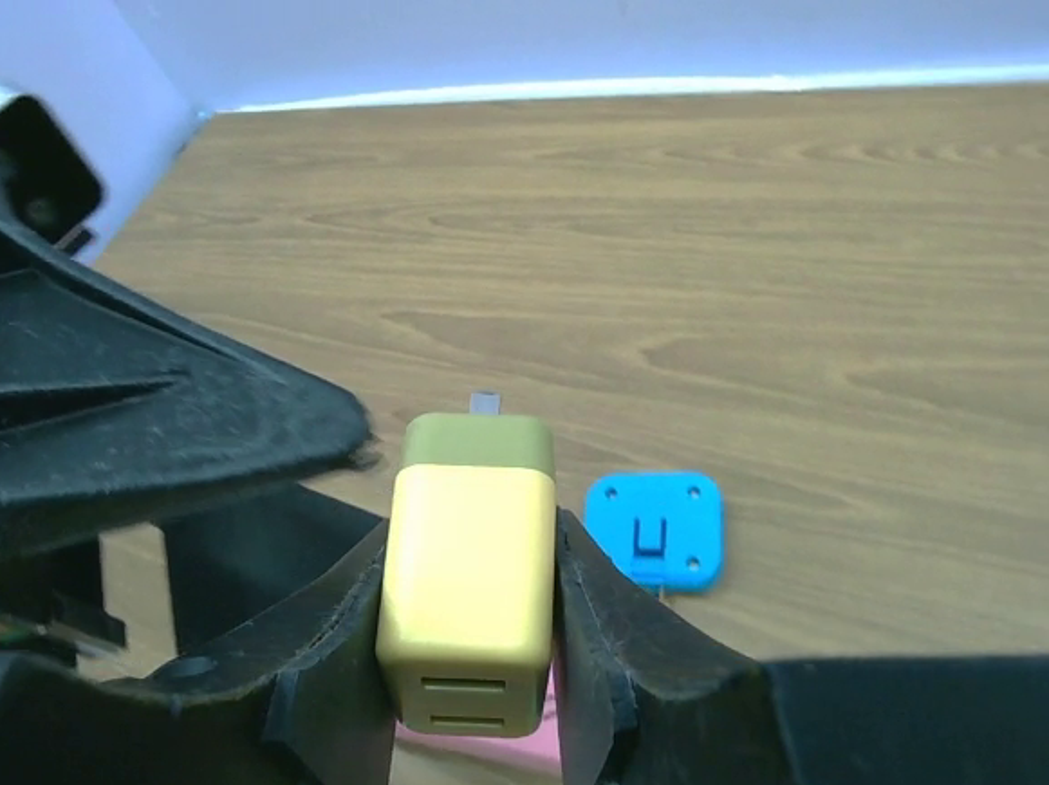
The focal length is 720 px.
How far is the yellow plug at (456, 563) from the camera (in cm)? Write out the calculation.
Physical size ≈ 2.6 cm
Edges: (385, 561), (553, 568)
Size in the image = sqrt((553 - 385)^2 + (568 - 561)^2) = 168 px
Depth = focal length * physical size / size in the image = 720 * 2.6 / 168 = 11.1 cm
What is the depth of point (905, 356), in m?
0.357
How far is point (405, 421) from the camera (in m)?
0.436
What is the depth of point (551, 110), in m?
0.561
